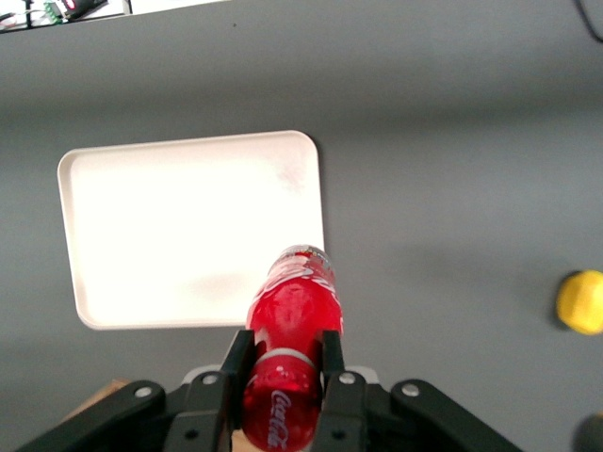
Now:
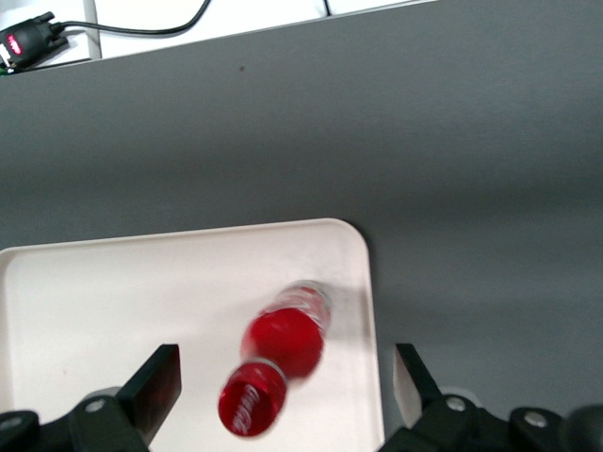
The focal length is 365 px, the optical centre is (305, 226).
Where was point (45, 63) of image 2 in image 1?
[90, 16]
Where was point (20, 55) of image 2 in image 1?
[73, 9]
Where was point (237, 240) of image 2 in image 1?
[232, 146]
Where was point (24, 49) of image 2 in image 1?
[77, 5]
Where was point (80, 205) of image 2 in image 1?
[121, 121]
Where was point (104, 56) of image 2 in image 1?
[133, 12]
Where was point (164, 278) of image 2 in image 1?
[182, 172]
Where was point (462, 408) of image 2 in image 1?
on the gripper
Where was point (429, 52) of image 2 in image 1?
[363, 16]
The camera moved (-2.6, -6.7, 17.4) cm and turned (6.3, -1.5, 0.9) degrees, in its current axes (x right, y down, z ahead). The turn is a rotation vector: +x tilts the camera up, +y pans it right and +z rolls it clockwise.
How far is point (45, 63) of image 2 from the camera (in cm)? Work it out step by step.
In image 1: (90, 16)
Lens distortion: small
With the camera's turn undone = (90, 16) rotated by (-6.3, 1.5, -0.9) degrees = (111, 72)
Disparity in x = 111 - 45 = 66 px
Pixels from centre = 111 - 305 = -194 px
Depth = (focal length × move right - pixels from centre × move ahead) / disparity = (365 × (-2.6) - (-194) × 17.4) / 66 = (-949 - (-3375.6)) / 66 = 2426.6 / 66 = 36.8 cm
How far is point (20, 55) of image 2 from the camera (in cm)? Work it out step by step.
In image 1: (73, 9)
Lens distortion: small
With the camera's turn undone = (73, 9) rotated by (-6.3, 1.5, -0.9) degrees = (96, 66)
Disparity in x = 96 - 20 = 76 px
Pixels from centre = 96 - 305 = -209 px
Depth = (focal length × move right - pixels from centre × move ahead) / disparity = (365 × (-2.6) - (-209) × 17.4) / 76 = (-949 - (-3636.6)) / 76 = 2687.6 / 76 = 35.4 cm
